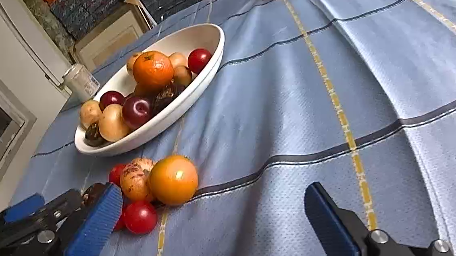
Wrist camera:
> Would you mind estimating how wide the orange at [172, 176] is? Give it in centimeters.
3.8
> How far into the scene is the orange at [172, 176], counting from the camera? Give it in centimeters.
17.5
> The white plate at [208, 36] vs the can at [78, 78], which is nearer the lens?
white plate
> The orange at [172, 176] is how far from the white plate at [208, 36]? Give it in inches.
9.1
